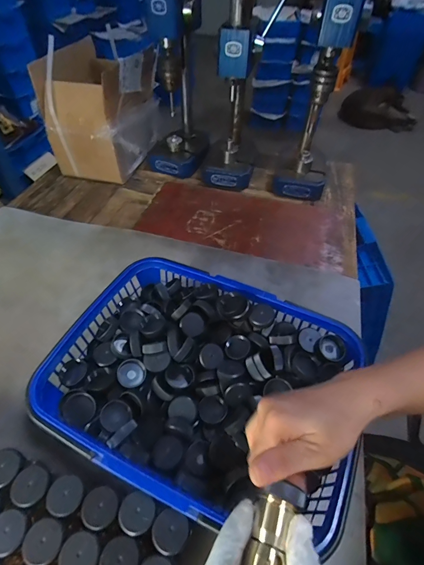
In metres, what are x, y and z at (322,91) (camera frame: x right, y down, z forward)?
(0.221, -0.382, 0.617)

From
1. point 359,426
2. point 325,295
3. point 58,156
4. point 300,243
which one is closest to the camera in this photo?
point 359,426

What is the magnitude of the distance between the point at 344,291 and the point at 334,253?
0.094m

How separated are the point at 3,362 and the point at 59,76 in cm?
70.8

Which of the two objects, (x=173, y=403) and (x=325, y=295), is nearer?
(x=173, y=403)

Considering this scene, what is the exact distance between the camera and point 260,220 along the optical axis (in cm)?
67.6

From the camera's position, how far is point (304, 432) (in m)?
0.233

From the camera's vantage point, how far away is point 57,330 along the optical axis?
0.491 metres

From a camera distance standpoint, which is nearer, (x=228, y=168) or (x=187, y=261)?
(x=187, y=261)

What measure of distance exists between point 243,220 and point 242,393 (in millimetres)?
413

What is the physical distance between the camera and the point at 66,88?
25.57 inches

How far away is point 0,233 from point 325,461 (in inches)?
26.59

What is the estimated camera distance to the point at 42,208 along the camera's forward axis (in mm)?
726

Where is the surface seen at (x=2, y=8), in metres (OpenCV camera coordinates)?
(-0.842, -1.102, 1.241)

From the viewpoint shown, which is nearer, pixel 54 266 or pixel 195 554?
pixel 195 554

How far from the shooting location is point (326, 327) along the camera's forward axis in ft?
1.332

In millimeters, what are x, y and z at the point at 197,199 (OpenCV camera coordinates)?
(-34, -192, 712)

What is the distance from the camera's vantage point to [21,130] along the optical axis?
1288mm

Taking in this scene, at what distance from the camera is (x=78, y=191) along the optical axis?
772 mm

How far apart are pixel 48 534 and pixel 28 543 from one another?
0.017 meters

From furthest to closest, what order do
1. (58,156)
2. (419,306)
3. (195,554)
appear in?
(419,306) > (58,156) > (195,554)

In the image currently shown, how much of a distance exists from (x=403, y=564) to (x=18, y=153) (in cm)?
172.5

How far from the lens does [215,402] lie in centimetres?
38.2
